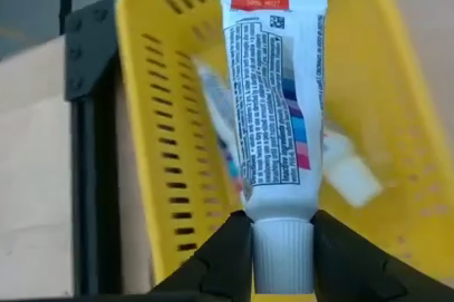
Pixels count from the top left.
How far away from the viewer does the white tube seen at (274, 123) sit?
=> Around 9.6 cm.
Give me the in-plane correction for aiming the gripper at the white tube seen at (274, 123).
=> Left: 0.2 cm and up: 3.2 cm.
